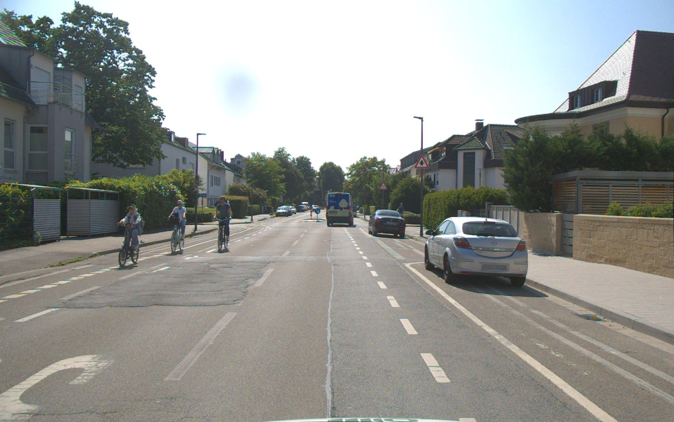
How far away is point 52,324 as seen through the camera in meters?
7.36

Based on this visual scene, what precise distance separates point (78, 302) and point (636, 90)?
1266 inches

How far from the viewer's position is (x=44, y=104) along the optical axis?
100 feet

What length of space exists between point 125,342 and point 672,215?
1194 centimetres

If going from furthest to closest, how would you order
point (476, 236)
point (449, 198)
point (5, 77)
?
point (449, 198) > point (5, 77) > point (476, 236)

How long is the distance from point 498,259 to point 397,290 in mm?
2508

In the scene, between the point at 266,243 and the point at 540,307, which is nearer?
the point at 540,307

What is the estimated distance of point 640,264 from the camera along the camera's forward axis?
45.1ft

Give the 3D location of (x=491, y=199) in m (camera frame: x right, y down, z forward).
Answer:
(7.39, -0.38, 27.99)

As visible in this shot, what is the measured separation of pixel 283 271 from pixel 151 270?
3.29m

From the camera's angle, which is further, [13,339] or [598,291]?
[598,291]

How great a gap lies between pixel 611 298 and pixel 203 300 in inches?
272

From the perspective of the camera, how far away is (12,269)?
14.2 metres

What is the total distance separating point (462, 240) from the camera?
11.9m

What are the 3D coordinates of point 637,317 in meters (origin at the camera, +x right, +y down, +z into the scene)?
(4.29, 1.52, 8.24)

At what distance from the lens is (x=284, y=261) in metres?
15.4

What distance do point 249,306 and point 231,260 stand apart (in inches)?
294

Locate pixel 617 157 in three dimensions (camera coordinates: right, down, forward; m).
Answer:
(10.33, -1.78, 21.31)

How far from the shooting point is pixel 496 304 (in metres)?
9.45

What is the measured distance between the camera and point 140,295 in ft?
31.5

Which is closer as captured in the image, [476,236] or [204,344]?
[204,344]

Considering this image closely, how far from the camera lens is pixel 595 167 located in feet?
63.2

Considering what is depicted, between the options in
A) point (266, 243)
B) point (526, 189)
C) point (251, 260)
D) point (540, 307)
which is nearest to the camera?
point (540, 307)
